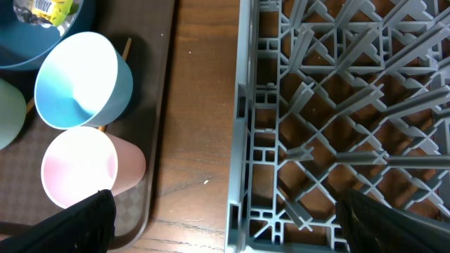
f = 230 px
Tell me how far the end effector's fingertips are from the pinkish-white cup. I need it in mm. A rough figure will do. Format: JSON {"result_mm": 222}
